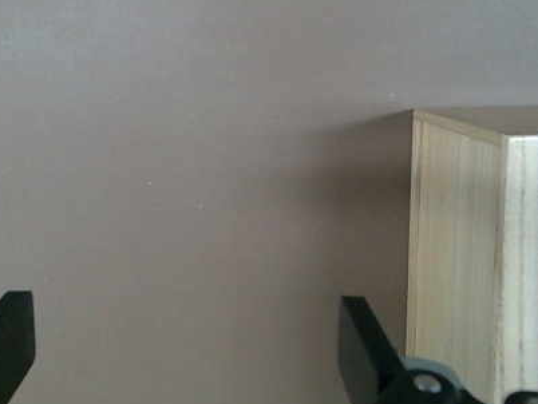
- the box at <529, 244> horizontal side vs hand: Right.
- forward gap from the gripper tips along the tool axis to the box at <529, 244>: 23.6 cm.
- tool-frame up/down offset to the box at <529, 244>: Down: 4.8 cm.
